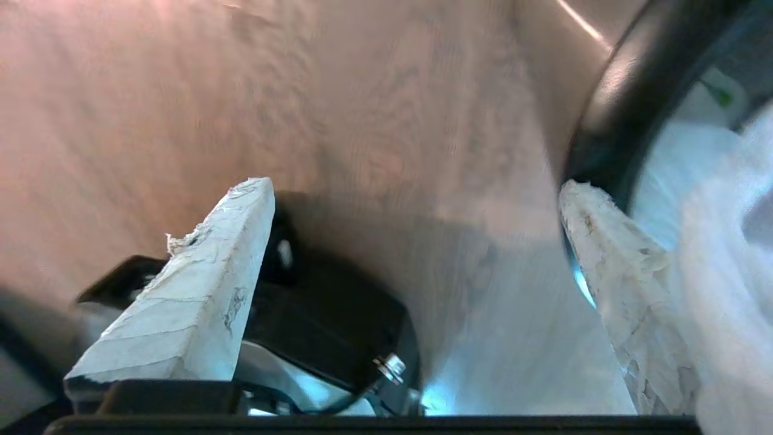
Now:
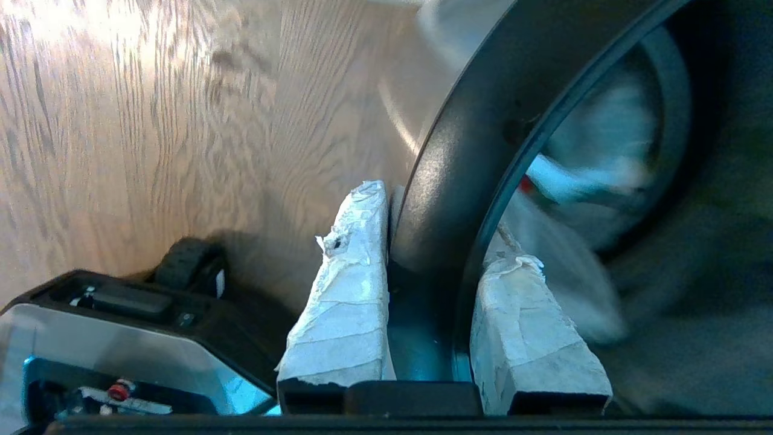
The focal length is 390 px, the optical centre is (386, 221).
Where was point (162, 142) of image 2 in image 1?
[197, 97]
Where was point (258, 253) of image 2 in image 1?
[323, 215]
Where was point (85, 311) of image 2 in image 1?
hidden
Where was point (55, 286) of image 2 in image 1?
[115, 278]
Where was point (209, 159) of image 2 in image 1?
[252, 113]
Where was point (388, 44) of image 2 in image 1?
out of view
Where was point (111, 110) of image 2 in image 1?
[135, 65]
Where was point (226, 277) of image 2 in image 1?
[292, 245]
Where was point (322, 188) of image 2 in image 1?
[389, 138]
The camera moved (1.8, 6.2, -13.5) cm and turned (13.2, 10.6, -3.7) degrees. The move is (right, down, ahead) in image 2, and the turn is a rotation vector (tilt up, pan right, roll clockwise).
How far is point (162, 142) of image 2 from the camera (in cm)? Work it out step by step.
Match in image 1: (197, 97)
Lens distortion: small
With the camera's turn undone = (197, 97) rotated by (-13.2, -10.6, 3.7) degrees = (117, 168)
Parallax in x = 117 − 162 = -45 px
Pixels from centre = 117 − 386 = -269 px
Depth = (focal length × move right − pixels from centre × move ahead) / parallax = (390 × 1.8 − (-269) × (-13.5)) / (-45) = (702 − 3631.5) / (-45) = -2929.5 / (-45) = 65.1 cm
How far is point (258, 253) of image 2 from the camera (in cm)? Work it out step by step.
Match in image 1: (323, 215)
Lens distortion: small
With the camera's turn undone = (323, 215) rotated by (-13.2, -10.6, 3.7) degrees = (241, 301)
Parallax in y = 301 − 253 = 48 px
Pixels from centre = 301 − 221 = 80 px
Depth = (focal length × move down − pixels from centre × move ahead) / parallax = (390 × 6.2 − 80 × (-13.5)) / 48 = (2418 − (-1080)) / 48 = 3498 / 48 = 72.9 cm
